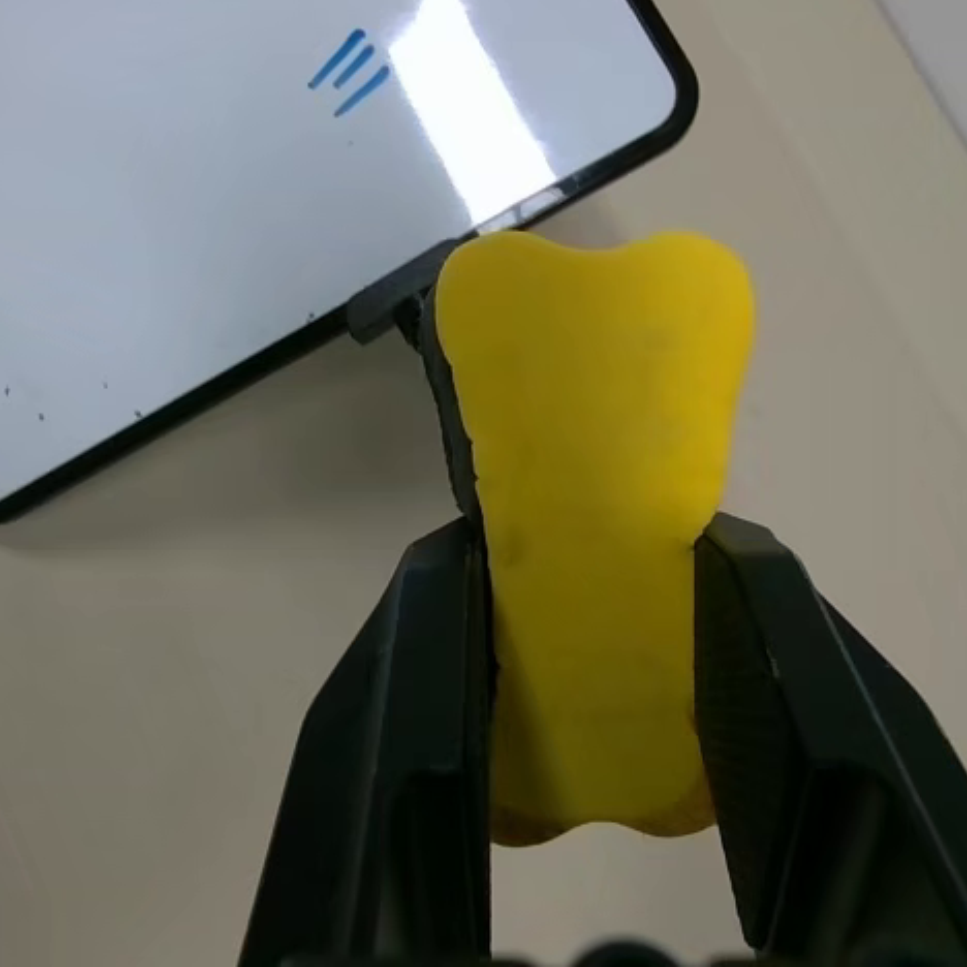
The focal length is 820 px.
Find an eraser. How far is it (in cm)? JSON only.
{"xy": [600, 536], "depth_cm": 8.6}
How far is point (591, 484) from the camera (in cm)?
8.5
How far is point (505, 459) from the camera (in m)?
0.085
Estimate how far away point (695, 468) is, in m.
0.087
